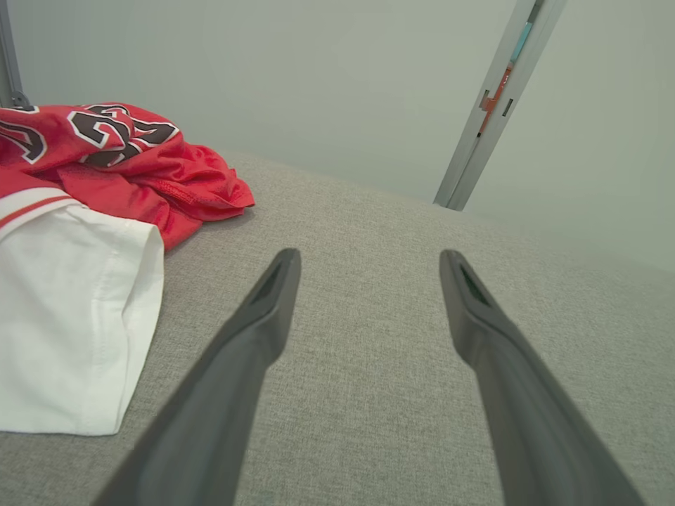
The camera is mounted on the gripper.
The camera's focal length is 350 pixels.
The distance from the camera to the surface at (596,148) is 675 mm.
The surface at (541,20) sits 567 mm from the camera.
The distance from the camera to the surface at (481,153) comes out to 716 mm.
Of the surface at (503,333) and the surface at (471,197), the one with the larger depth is the surface at (471,197).
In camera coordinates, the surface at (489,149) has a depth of 708 mm.
